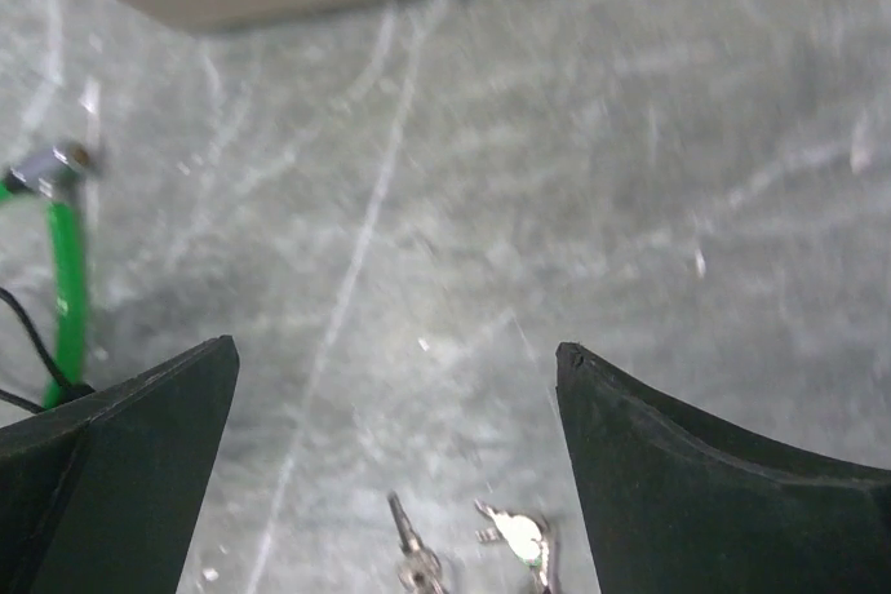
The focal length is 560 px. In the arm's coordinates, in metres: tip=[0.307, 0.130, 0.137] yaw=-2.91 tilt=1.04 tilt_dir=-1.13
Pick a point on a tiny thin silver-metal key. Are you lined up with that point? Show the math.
Tiny thin silver-metal key: at (420, 567)
Where the gripper would land if lowered straight down: (489, 354)
Error right in the picture: about -0.035 m
Error up in the picture: about -0.101 m
Picture right, in the arm's axes = (cos(yaw), sin(yaw)) = (cos(-2.91), sin(-2.91)) = (-0.973, -0.230)
Picture up, in the arm's axes = (-sin(yaw), cos(yaw)) = (0.230, -0.973)
Move = error right * picture right + error up * picture up = -0.035 * (-0.973, -0.230) + (-0.101) * (0.230, -0.973) = (0.011, 0.106) m
Target = tip + move = (0.307, 0.130) + (0.011, 0.106) = (0.318, 0.236) m
Length of the move = sqrt(0.011^2 + 0.106^2) = 0.107 m
Lined up (within 0.02 m)? 0.107 >= 0.02, so no
